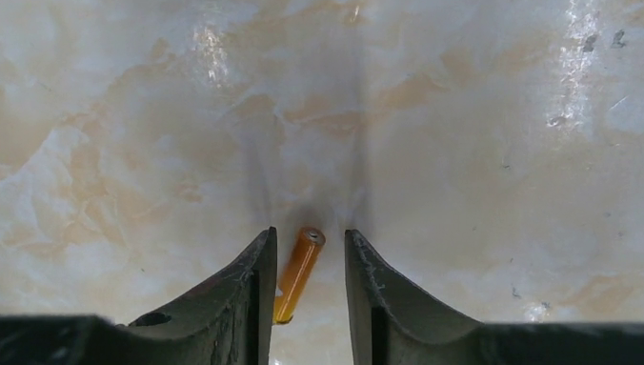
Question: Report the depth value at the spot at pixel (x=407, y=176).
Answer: 0.137 m

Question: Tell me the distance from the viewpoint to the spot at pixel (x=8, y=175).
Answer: 0.168 m

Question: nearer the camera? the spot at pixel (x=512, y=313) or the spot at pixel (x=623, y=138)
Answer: the spot at pixel (x=623, y=138)

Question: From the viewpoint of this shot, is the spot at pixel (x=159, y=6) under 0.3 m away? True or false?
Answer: true

